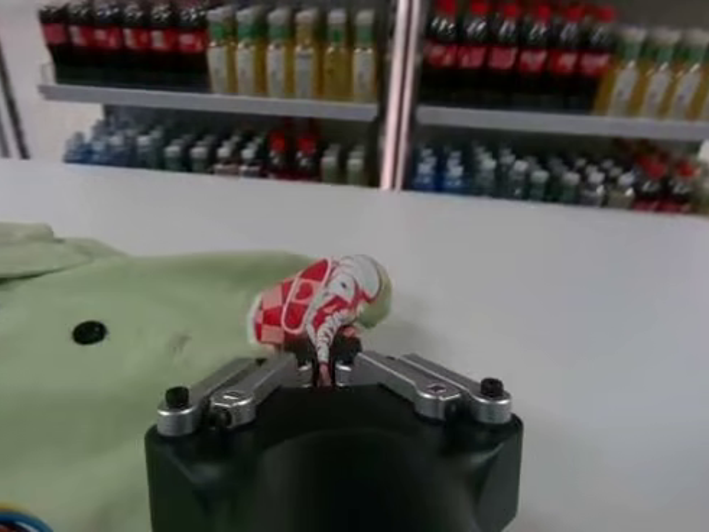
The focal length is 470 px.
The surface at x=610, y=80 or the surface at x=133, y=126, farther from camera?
The surface at x=133, y=126
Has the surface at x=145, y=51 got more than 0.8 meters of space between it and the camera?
Yes
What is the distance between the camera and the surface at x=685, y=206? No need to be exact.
1.2 meters
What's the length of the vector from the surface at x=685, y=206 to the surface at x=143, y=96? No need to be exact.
1.4 meters
